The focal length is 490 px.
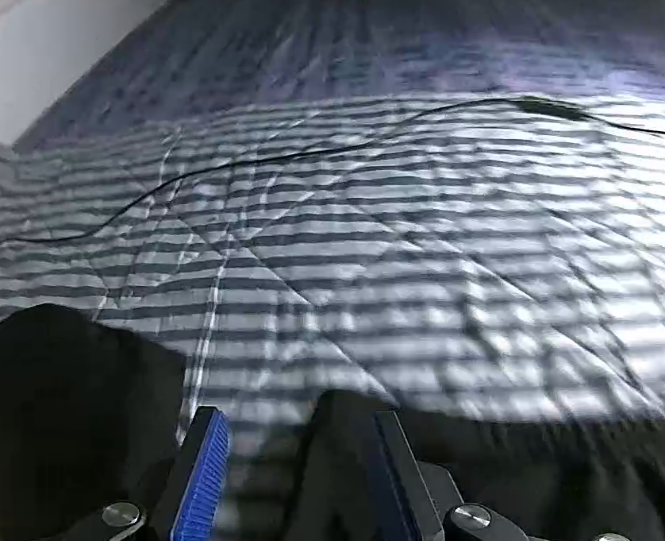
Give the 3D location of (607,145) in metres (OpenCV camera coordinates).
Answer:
(0.226, -0.103, 0.345)

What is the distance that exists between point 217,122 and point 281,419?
0.30 meters

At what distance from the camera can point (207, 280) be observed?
11.17 inches

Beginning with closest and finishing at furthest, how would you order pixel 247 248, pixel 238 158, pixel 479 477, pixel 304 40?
1. pixel 479 477
2. pixel 247 248
3. pixel 238 158
4. pixel 304 40

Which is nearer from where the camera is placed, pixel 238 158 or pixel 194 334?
pixel 194 334

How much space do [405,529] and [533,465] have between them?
13.8cm

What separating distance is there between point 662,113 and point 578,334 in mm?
306

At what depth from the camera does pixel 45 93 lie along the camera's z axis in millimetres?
626

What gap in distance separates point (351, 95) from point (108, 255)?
0.26 meters

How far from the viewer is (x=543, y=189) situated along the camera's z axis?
31.2cm

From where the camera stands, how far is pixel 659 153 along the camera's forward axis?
1.098ft

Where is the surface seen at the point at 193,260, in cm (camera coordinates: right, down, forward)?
(-8.7, -0.7, 29.8)

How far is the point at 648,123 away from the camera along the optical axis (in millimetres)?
367

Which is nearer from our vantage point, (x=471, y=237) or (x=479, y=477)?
(x=479, y=477)

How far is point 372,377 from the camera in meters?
0.23

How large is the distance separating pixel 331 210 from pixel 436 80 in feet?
0.72

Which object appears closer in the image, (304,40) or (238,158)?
(238,158)

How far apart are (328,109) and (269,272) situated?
198 millimetres

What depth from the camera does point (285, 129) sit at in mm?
398

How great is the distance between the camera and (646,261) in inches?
10.21

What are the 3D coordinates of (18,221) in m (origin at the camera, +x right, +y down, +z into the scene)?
(-0.269, -0.045, 0.357)

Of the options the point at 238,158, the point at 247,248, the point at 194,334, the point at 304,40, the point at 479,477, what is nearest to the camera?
the point at 479,477

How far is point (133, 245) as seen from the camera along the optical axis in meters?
0.32
